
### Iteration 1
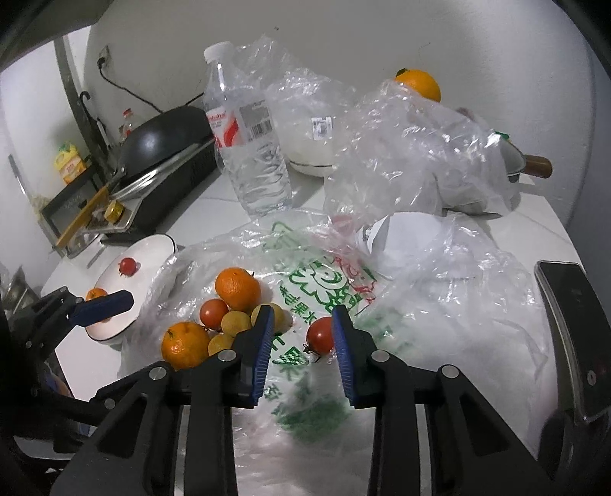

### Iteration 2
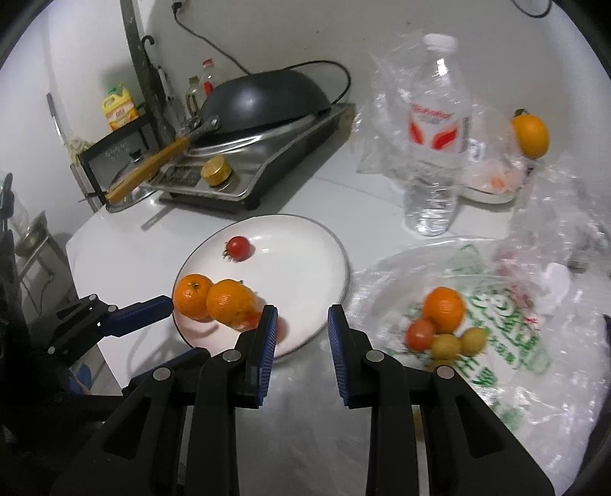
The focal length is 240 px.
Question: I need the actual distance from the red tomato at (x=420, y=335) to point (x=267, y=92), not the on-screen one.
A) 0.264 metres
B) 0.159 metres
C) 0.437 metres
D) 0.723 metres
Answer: C

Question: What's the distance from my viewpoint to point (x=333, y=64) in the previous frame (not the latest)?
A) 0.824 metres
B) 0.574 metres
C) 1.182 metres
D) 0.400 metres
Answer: D

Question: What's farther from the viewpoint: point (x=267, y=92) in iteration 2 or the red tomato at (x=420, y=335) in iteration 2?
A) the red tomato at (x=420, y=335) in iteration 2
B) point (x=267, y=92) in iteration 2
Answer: B

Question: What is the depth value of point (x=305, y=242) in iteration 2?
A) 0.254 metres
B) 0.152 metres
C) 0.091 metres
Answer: A

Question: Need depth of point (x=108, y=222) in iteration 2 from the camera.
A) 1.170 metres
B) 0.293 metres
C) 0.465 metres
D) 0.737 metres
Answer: C

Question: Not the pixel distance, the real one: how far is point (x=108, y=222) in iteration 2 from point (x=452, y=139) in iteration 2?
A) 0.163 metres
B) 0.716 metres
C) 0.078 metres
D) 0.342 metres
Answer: B

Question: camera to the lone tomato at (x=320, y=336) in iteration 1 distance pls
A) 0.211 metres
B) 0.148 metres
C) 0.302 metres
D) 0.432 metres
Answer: B

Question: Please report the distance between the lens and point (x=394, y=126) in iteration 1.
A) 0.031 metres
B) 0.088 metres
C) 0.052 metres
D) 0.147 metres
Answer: D

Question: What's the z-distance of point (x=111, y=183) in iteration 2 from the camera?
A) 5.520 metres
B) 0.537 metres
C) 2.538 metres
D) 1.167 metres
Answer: B

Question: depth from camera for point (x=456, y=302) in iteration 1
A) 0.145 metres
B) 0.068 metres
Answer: A

